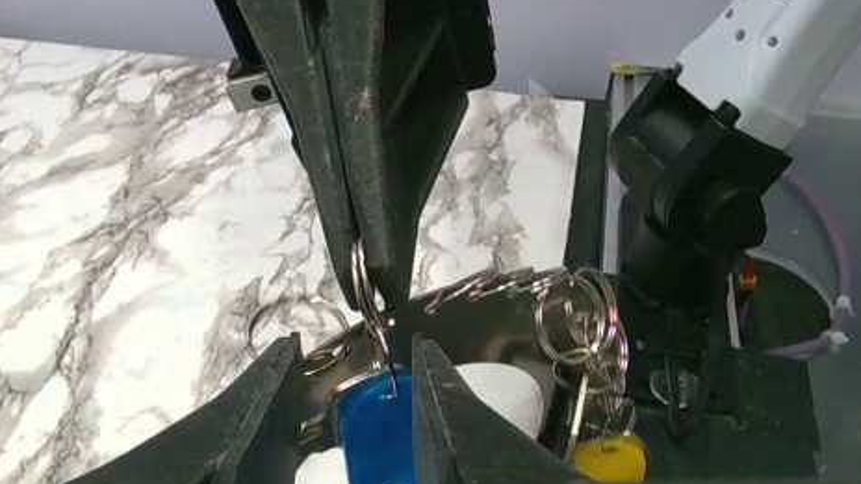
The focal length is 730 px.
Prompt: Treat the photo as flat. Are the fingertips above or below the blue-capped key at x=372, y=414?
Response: The fingertips appear above the blue-capped key at x=372, y=414 in the photo.

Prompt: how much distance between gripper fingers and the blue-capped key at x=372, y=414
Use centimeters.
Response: The blue-capped key at x=372, y=414 is 2 cm away.

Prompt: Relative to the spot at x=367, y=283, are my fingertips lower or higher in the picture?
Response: The fingertips are lower in the picture.

